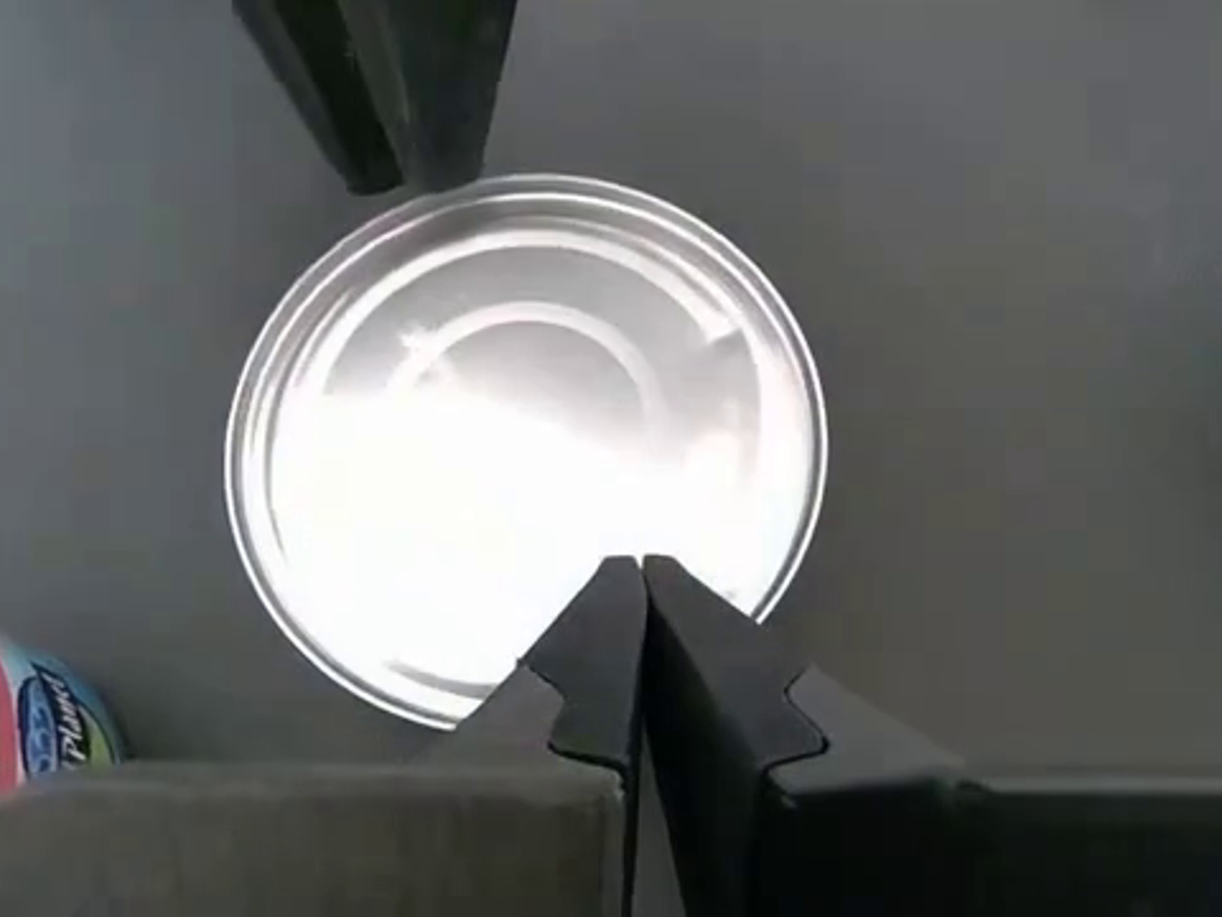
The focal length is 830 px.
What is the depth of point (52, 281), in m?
0.158
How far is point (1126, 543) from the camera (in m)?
0.121
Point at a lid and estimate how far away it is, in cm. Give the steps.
Location: (533, 403)
Opposite edges: (237, 532), (799, 334)
Span in the image = sqrt((799 - 237)^2 + (532 - 334)^2) = 596 px
Actual span: about 8.3 cm
Distance = focal length * actual span / span in the image = 830 * 8.3 / 596 = 11.6 cm
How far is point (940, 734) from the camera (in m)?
0.109
